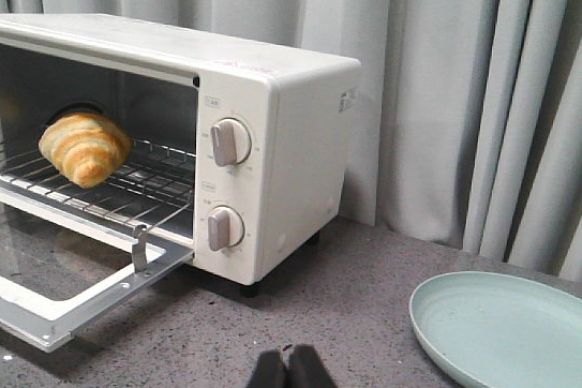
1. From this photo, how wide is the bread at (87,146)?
My estimate is 7.7cm.
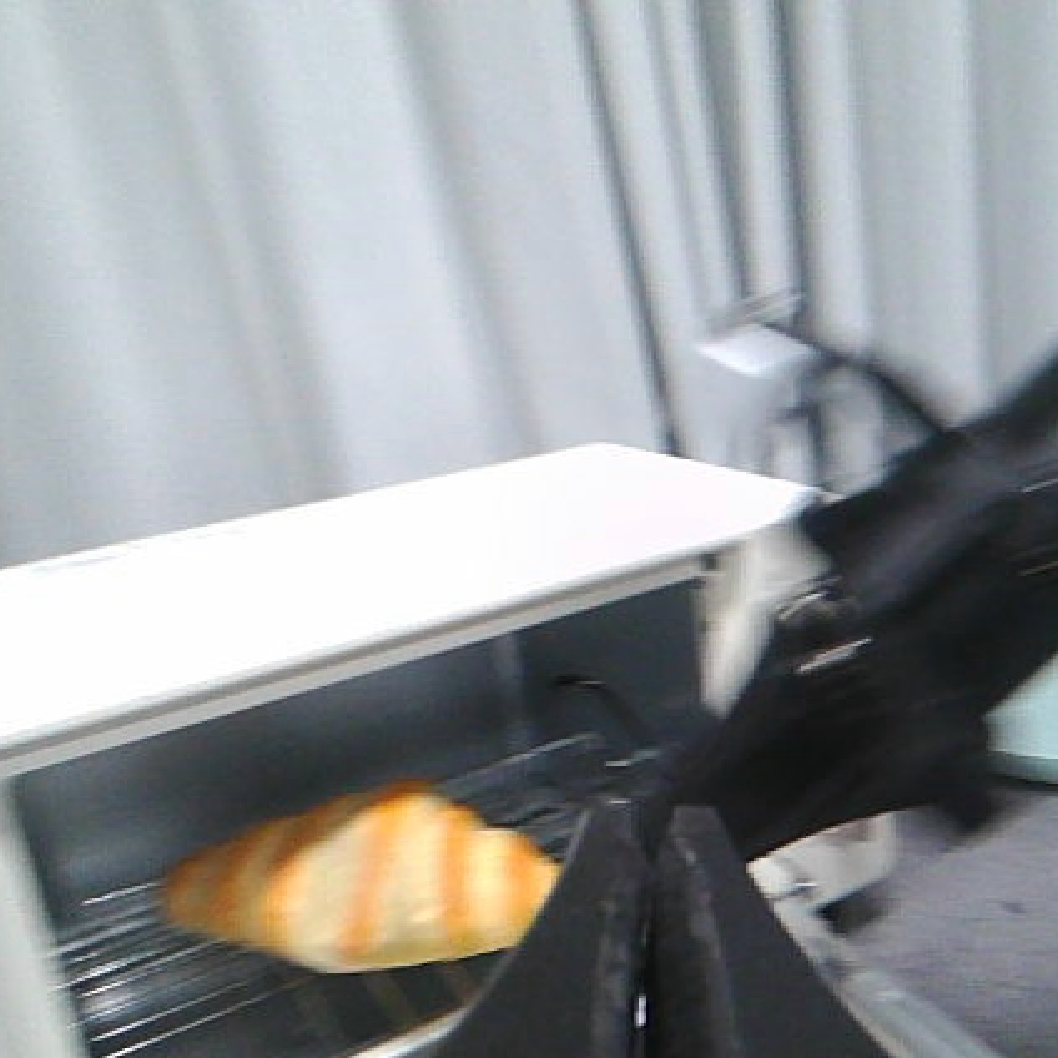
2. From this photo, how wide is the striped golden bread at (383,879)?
My estimate is 6.2cm.
